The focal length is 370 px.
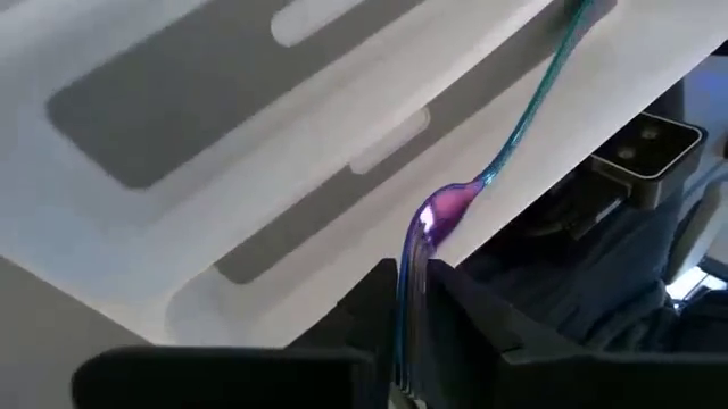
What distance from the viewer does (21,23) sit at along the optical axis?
9.0cm

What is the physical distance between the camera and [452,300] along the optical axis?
73 millimetres

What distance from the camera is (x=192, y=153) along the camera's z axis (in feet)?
0.41

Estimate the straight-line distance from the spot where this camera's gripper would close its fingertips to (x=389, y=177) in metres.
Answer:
0.07

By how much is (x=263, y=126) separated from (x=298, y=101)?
16 millimetres

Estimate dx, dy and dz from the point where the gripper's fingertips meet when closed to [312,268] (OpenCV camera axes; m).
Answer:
(-0.034, 0.008, 0.052)

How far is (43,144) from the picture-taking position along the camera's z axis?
102 mm

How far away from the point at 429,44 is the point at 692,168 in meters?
0.18

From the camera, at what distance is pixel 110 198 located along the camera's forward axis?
116 millimetres

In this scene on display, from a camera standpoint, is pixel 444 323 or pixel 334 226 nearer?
pixel 444 323

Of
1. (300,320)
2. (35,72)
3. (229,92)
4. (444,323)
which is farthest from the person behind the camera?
(300,320)

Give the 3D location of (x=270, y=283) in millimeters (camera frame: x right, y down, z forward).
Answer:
(-42, 32, 158)

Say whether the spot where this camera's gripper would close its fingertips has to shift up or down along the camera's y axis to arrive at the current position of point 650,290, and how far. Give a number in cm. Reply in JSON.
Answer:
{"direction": "down", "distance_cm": 11.6}

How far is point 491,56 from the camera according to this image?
16.5 centimetres

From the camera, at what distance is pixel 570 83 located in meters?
0.18

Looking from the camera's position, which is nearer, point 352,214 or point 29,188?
point 29,188

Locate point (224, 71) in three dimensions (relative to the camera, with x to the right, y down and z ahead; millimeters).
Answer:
(-46, -44, 118)

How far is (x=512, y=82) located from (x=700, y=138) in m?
0.12

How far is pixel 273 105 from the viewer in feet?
0.42

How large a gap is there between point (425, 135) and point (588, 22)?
0.11m

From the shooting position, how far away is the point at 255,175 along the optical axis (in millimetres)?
134

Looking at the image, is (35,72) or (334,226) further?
(334,226)

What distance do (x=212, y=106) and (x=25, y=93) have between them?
4.6 centimetres

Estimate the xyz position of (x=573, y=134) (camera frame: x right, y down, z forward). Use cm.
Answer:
(9.1, -3.2, 16.2)

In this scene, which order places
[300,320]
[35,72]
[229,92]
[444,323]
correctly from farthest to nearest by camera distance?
[300,320] > [229,92] > [35,72] > [444,323]

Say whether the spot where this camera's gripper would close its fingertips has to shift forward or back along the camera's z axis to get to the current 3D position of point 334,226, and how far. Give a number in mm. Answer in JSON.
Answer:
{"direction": "forward", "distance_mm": 55}
